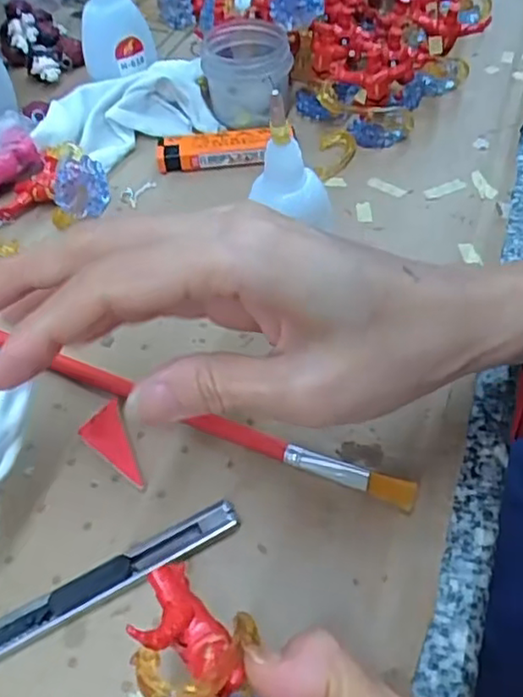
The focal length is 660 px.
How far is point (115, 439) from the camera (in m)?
0.26
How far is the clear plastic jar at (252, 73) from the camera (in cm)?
40.6
